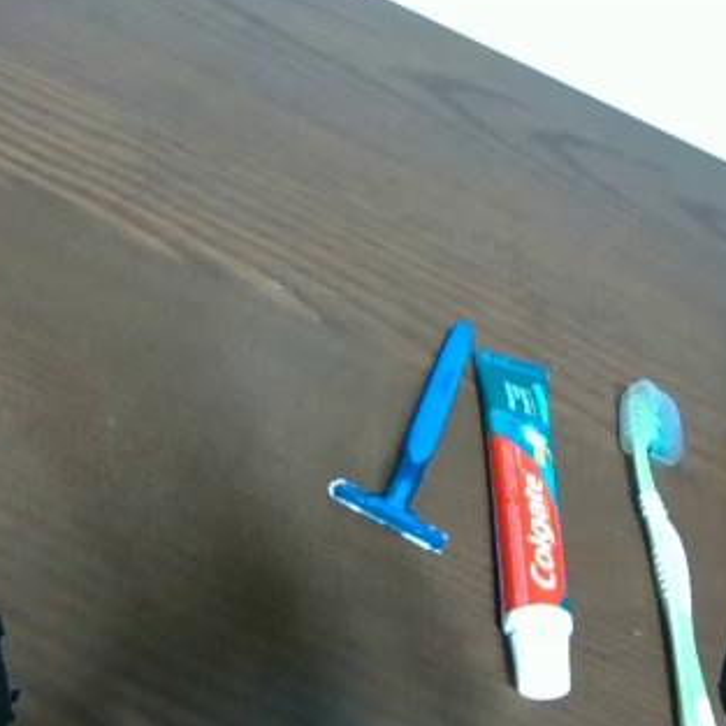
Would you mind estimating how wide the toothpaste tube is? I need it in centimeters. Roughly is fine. 2 centimeters
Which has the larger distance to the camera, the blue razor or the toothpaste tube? The toothpaste tube
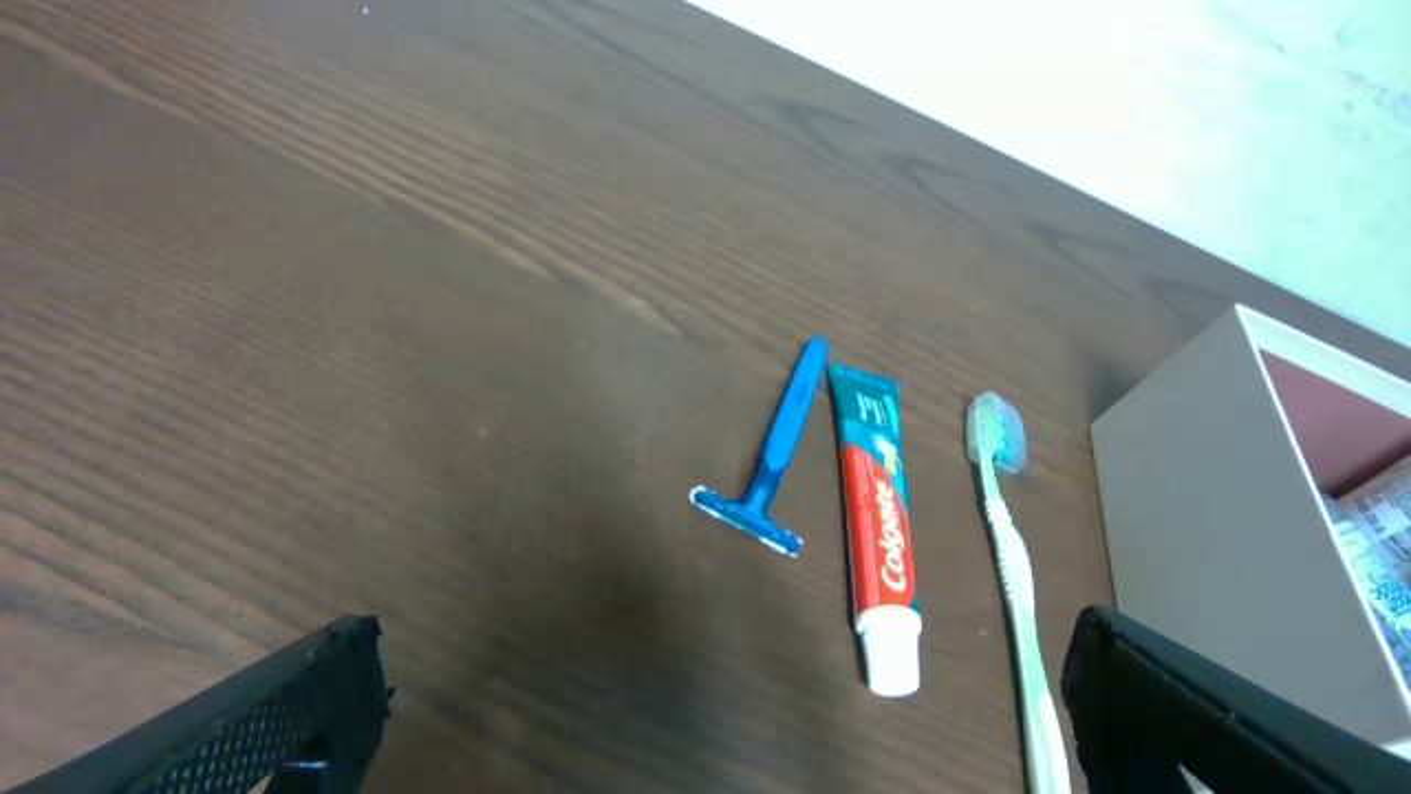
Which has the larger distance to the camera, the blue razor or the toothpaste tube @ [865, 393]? The toothpaste tube
